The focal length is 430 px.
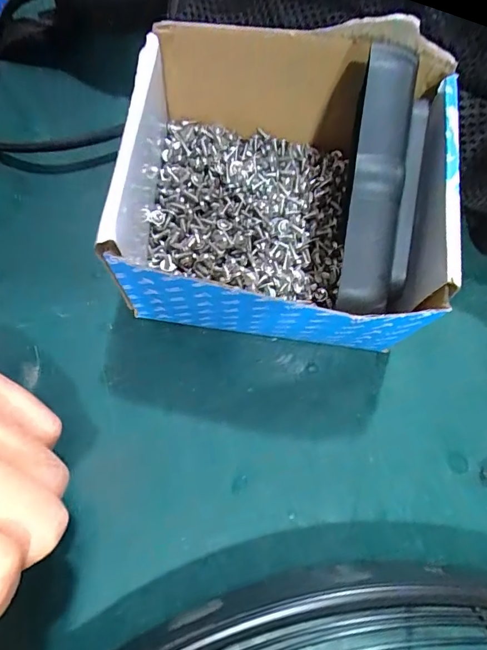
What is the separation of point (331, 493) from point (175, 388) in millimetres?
88

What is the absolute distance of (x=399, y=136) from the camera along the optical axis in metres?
0.17

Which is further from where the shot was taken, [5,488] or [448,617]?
[448,617]

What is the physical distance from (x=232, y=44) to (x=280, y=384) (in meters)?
0.16

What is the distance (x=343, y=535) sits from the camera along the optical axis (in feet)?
0.63

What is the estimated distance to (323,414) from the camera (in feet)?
0.70

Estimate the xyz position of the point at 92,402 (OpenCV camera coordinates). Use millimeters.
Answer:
(-72, 37, 206)

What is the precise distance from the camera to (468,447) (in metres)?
0.21

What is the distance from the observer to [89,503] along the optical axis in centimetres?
19.6

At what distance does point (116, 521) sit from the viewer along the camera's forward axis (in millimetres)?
194

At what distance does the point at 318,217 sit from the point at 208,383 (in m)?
0.10

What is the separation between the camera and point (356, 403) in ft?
0.71

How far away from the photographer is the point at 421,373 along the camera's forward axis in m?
0.22

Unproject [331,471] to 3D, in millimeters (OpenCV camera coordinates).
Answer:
(41, 69, 202)

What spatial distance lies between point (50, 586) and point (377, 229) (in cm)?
20.2

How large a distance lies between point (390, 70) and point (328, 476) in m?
0.17

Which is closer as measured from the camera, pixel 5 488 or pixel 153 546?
pixel 5 488

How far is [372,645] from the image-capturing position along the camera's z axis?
182mm

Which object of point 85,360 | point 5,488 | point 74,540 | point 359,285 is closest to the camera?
point 5,488

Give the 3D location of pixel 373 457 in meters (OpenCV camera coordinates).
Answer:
(0.062, 0.063, 0.207)

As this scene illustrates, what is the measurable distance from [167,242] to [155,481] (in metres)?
0.11

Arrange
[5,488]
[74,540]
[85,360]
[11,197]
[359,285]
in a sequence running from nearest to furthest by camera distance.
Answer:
[5,488] < [359,285] < [74,540] < [85,360] < [11,197]

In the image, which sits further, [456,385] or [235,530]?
[456,385]
